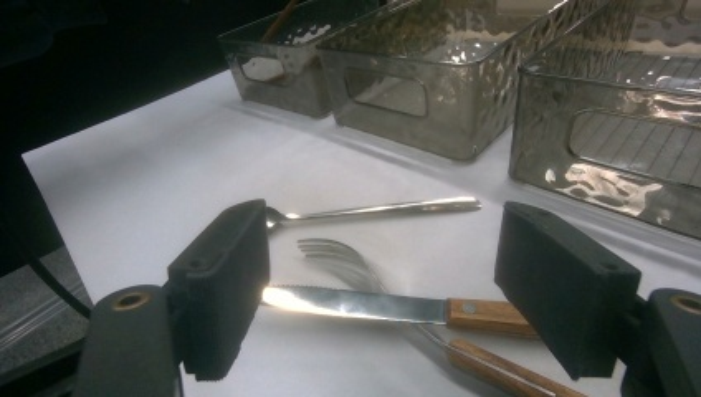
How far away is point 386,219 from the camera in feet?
0.788

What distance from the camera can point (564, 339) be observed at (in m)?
0.076

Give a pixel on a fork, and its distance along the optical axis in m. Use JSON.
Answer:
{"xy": [339, 252], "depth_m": 0.223}

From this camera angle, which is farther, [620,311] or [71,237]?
[71,237]

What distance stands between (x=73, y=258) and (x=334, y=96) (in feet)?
0.804

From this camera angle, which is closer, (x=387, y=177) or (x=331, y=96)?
(x=387, y=177)

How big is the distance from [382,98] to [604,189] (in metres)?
0.165

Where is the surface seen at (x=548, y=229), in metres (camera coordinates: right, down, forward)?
(0.046, 0.007, 0.083)

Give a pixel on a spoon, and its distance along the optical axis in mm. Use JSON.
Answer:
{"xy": [372, 212], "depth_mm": 247}

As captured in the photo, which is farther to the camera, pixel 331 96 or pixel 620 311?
pixel 331 96

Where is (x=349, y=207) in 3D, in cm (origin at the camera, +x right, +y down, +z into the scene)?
(0.0, 0.6, 25.6)

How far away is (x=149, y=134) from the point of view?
1.371ft

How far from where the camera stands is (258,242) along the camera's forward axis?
92 mm

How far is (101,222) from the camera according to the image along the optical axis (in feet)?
0.962

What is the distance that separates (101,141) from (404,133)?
0.366m

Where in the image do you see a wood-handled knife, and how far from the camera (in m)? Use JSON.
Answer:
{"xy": [356, 303], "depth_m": 0.173}

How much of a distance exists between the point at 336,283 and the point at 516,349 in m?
0.096

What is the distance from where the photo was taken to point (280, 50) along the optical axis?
1.136 ft

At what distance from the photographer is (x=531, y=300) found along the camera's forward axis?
8.7 cm

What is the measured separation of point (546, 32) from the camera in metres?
0.281
